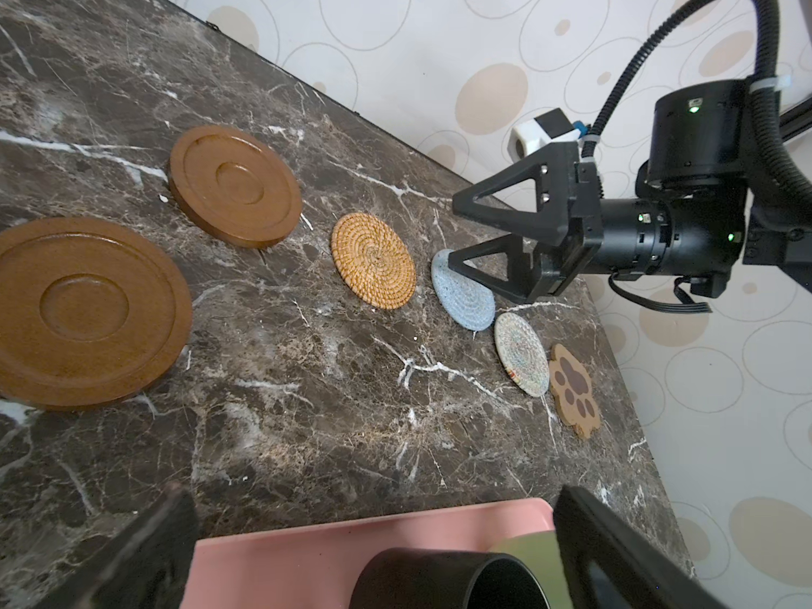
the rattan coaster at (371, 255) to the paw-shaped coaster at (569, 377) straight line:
35.5 cm
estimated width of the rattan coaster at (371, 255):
10.5 cm
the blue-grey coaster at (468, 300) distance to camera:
44.9 cm
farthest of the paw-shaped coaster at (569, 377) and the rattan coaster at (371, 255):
The paw-shaped coaster
